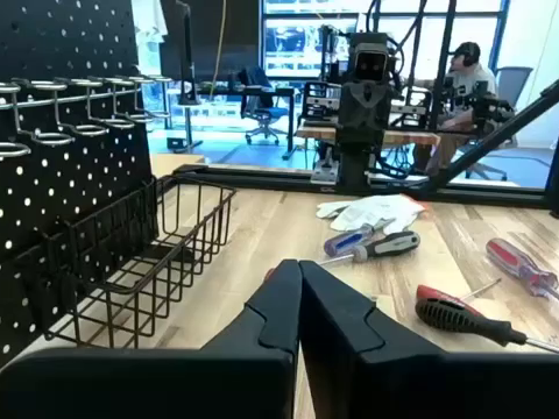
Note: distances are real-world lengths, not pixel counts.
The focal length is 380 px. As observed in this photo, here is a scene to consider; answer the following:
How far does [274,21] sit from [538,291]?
386.4 cm

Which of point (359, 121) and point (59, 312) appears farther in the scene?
point (359, 121)

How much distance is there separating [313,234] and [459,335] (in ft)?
0.714

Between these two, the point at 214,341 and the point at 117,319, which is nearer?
the point at 214,341

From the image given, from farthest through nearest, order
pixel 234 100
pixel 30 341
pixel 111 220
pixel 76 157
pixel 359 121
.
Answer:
pixel 234 100 > pixel 359 121 > pixel 111 220 > pixel 76 157 > pixel 30 341

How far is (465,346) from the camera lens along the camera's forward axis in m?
0.326

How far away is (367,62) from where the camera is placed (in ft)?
1.891

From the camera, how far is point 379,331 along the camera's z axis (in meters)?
0.065

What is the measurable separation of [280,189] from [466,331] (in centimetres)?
41.4

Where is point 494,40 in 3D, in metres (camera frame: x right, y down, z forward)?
(1.985, -1.570, 3.560)

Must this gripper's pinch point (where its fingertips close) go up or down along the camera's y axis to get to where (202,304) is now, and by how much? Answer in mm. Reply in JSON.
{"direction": "down", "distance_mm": 72}

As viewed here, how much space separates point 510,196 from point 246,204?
1.482 feet

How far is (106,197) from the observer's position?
1.336ft

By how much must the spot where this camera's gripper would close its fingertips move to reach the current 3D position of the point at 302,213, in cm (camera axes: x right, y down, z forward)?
(2.8, -1.4, 46.9)

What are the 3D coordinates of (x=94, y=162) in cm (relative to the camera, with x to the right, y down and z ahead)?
(-19.2, -4.9, 38.2)

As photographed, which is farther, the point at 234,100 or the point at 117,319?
the point at 234,100

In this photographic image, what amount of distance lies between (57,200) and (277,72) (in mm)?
3798

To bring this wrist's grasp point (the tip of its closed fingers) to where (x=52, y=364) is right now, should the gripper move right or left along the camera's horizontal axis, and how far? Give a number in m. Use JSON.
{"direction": "left", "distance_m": 0.026}

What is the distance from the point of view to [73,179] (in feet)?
1.165

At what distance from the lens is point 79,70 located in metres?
0.348

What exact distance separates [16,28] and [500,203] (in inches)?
27.60

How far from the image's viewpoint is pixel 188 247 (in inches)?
18.23

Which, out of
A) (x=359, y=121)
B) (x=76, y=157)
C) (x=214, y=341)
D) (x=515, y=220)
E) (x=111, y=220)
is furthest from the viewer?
(x=359, y=121)

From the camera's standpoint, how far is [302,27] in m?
3.661

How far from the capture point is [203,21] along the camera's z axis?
12.362 feet

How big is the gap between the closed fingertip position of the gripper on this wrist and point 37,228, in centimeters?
29.2

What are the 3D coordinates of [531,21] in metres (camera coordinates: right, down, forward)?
(2.271, -1.699, 3.484)
